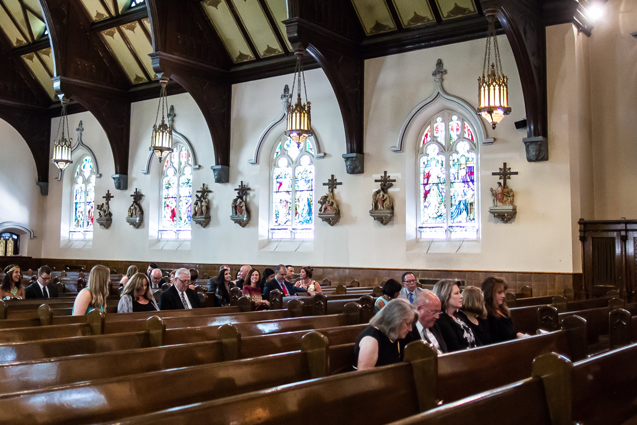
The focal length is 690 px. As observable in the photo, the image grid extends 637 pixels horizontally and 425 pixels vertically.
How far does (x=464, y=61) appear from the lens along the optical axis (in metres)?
12.3

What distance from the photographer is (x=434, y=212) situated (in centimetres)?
1271

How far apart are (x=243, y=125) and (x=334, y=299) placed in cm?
771

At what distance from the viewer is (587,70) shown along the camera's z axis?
1185 cm

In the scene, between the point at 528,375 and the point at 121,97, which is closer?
the point at 528,375

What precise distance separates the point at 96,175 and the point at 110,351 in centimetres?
1563

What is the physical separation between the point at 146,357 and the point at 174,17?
11539mm

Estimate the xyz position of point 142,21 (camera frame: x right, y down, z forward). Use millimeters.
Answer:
(-3914, -4237, 14822)

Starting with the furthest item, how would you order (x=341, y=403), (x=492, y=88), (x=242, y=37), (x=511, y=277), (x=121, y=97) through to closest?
(x=121, y=97)
(x=242, y=37)
(x=511, y=277)
(x=492, y=88)
(x=341, y=403)

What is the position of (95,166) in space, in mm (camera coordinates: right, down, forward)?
(-6039, -1227, 18051)

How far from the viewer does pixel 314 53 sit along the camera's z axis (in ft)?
39.7

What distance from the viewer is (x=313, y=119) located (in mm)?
14227

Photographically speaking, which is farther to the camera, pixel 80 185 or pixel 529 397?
pixel 80 185

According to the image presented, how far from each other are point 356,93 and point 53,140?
32.7 ft

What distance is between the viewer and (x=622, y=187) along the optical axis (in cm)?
1166

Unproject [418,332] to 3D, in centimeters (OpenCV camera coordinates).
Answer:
(58, 70, 417)

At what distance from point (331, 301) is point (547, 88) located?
5900mm

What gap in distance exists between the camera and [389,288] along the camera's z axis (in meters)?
6.71

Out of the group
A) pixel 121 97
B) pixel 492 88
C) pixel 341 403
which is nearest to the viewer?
pixel 341 403

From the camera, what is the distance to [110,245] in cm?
1740

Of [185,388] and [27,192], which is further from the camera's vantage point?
[27,192]

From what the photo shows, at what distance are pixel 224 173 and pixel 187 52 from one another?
2.82 metres

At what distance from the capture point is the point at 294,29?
1129cm
